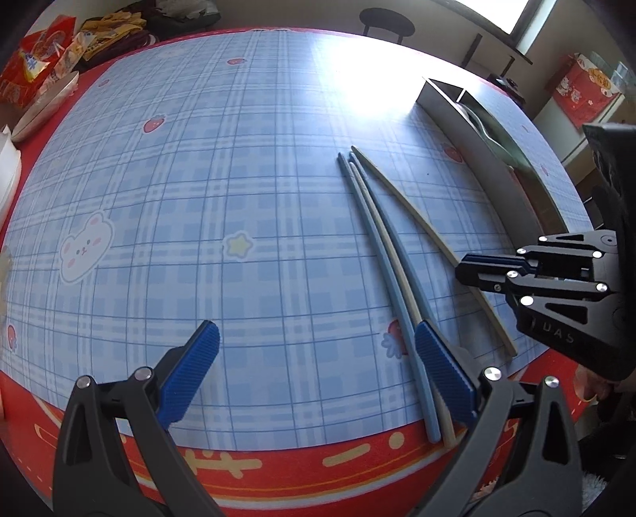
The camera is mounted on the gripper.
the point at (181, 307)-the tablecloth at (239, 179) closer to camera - the point at (181, 307)
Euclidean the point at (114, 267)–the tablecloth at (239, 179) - 0.113 m
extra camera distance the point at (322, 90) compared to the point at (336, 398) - 0.112 m
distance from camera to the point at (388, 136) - 0.216 m
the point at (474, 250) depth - 0.178 m
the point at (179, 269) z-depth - 0.136 m
